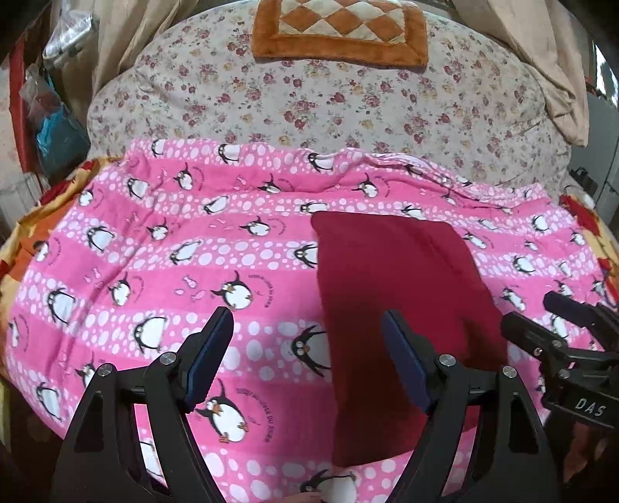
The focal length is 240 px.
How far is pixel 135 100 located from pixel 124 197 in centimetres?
32.3

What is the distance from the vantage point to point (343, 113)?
424mm

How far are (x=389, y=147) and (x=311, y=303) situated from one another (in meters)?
0.368

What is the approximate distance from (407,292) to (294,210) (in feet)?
0.921

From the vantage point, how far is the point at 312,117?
0.425 meters

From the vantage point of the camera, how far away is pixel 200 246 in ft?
1.056

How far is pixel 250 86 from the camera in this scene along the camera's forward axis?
0.416m

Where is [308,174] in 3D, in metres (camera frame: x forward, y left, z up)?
(0.434, -0.005, 0.150)

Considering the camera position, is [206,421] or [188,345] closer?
[188,345]

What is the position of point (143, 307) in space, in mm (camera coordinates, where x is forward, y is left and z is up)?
(245, 205, -68)

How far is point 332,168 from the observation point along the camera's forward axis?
0.416 m

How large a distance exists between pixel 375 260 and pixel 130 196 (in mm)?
443

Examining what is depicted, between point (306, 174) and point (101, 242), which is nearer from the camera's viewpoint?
point (101, 242)

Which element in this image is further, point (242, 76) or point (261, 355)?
point (242, 76)

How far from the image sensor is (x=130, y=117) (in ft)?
1.393

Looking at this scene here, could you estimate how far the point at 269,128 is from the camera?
1.444 feet

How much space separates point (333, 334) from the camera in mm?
175

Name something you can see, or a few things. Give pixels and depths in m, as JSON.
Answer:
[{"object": "pink penguin blanket", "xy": [154, 240], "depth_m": 0.353}]
